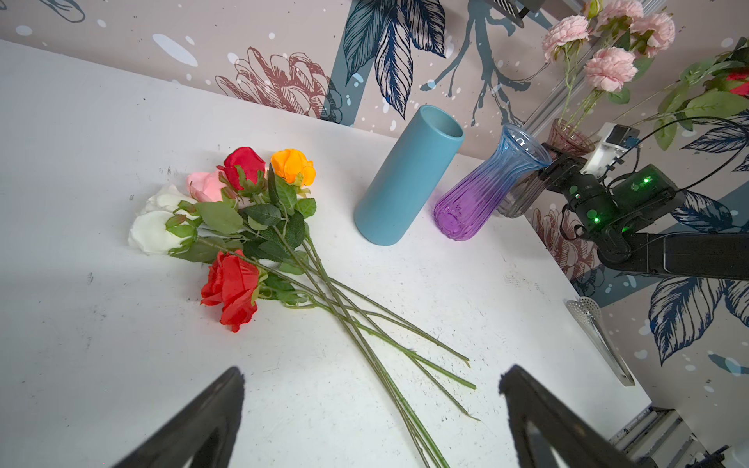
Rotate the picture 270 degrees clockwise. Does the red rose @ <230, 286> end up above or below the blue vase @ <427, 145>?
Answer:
below
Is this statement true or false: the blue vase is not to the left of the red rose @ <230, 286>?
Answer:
true
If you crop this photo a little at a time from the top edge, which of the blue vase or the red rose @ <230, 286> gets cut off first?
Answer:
the blue vase
